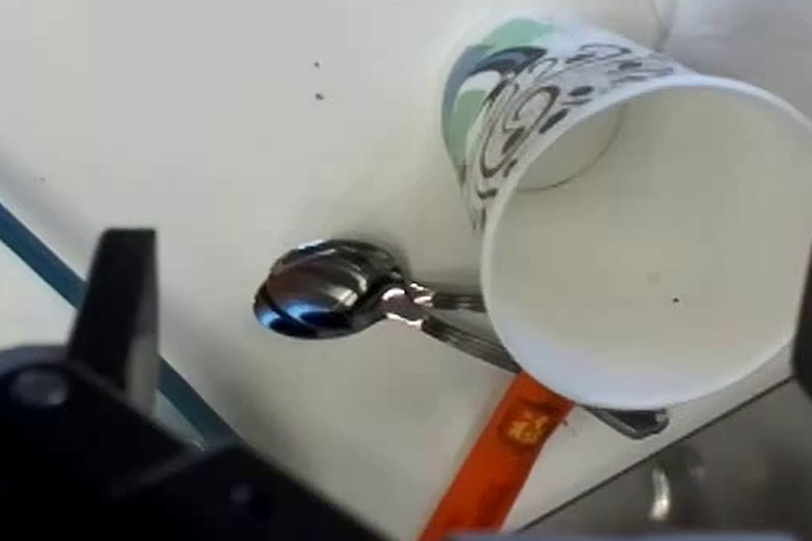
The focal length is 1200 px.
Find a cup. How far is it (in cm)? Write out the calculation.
Location: (615, 284)
Edges: (553, 389), (678, 63)
Size in pixels = √((678 − 553)² + (389 − 63)²) = 349 px
True size ≈ 8.5 cm
Distance = focal length × true size / size in pixels = 1200 × 8.5 / 349 = 29.2 cm
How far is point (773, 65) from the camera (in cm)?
38.1
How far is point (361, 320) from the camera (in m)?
0.397
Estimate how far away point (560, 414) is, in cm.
42.5
